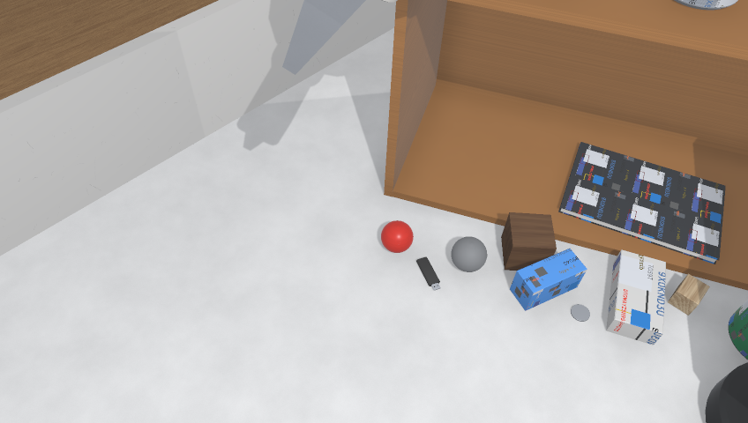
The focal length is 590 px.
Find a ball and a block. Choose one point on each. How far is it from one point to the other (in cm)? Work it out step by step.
Ball: at (468, 254), depth ≈ 63.4 cm
Block: at (688, 294), depth ≈ 62.3 cm
Offset in the image plane ≈ 23.3 cm
Depth offset = 63.4 − 62.3 = 1.1 cm
Distance = √(offset in the image plane² + depth offset²) = √(23.3² + 1.1²) = 23.3 cm
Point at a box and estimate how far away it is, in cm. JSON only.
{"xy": [637, 297], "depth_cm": 61.6}
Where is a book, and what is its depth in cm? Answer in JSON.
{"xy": [646, 202], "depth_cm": 70.8}
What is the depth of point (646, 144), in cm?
78.3
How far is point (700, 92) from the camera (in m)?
0.729
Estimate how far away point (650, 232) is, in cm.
67.9
